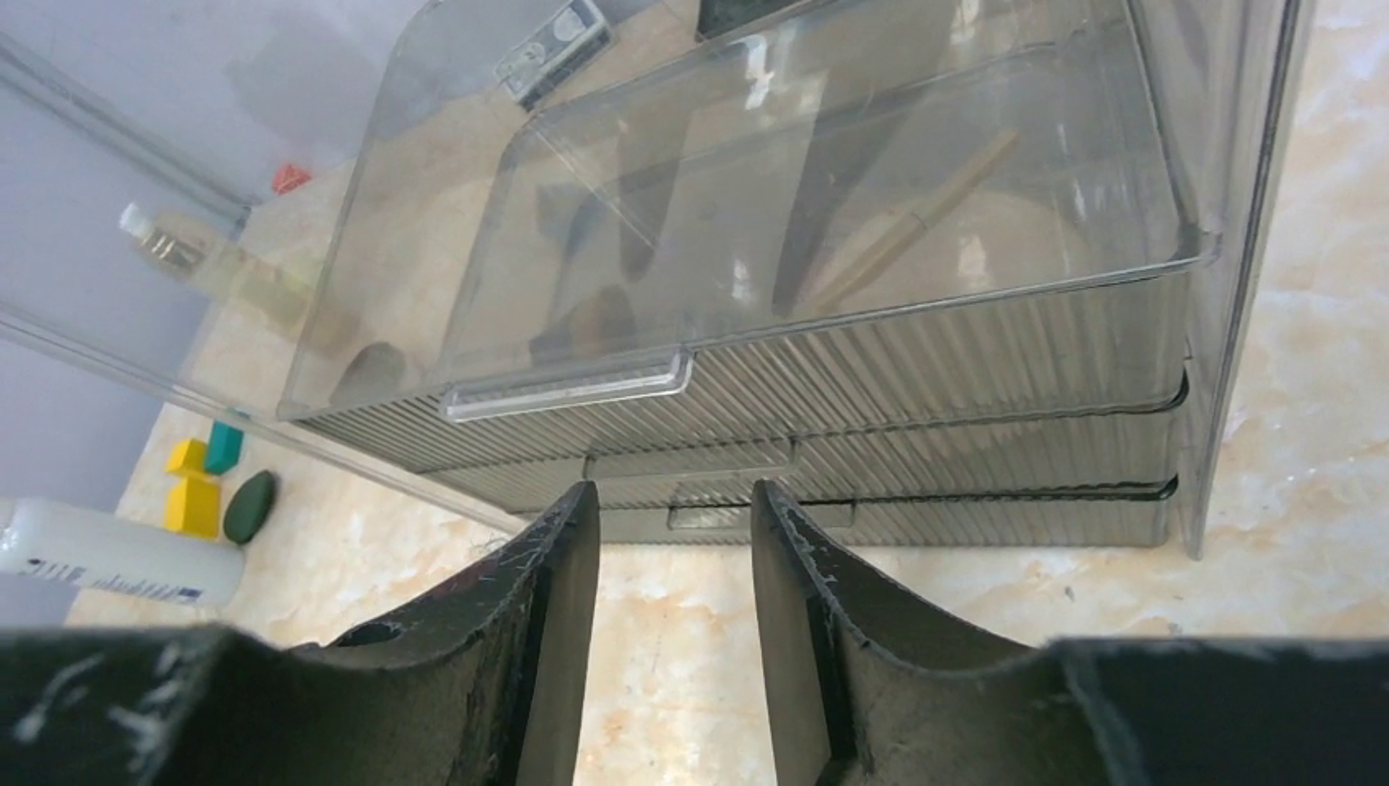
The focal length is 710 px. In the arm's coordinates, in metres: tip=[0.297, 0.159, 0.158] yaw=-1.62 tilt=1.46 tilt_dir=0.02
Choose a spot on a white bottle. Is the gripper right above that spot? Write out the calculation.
White bottle: at (69, 544)
Spot straight below the gripper: (890, 641)
Gap right in the picture: about -0.439 m
Gap up in the picture: about 0.084 m
Picture right, in the arm's axes = (cos(yaw), sin(yaw)) = (cos(-1.62), sin(-1.62)) = (-0.049, -0.999)
Picture up, in the arm's axes = (-sin(yaw), cos(yaw)) = (0.999, -0.049)
Move = gap right * picture right + gap up * picture up = -0.439 * (-0.049, -0.999) + 0.084 * (0.999, -0.049) = (0.105, 0.434) m
Goal = tip + move = (0.297, 0.159) + (0.105, 0.434) = (0.402, 0.593) m
Length of the move = sqrt(0.105^2 + 0.434^2) = 0.447 m
Lined up (within 0.02 m)? 0.447 >= 0.02, so no
